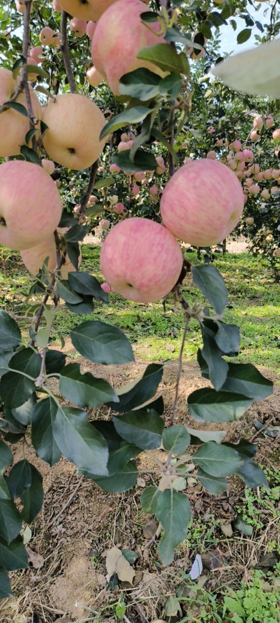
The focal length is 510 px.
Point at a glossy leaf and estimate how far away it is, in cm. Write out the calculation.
Position in the image: (101, 343)
Edge pixels: (71, 331), (133, 356)
Span in pixels = √((133 - 71)² + (356 - 331)²) = 67 px
Physical span ≈ 6.6 cm
Depth = focal length × physical span / span in pixels = 510 × 6.6 / 67 = 50.2 cm
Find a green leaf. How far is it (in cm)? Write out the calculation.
Position in the image: (44, 431)
Edge pixels: (42, 400), (51, 466)
Span in pixels = √((51 - 42)² + (466 - 400)²) = 67 px
Physical span ≈ 6.8 cm
Depth = focal length × physical span / span in pixels = 510 × 6.8 / 67 = 51.8 cm
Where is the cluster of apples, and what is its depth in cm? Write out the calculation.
Position in the image: (183, 219)
Edge pixels: (106, 290), (232, 172)
Span in pixels = √((232 - 106)² + (290 - 172)²) = 173 px
Physical span ≈ 15.6 cm
Depth = focal length × physical span / span in pixels = 510 × 15.6 / 173 = 46.0 cm
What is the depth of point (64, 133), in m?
0.528
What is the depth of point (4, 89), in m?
0.528
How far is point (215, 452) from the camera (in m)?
0.502
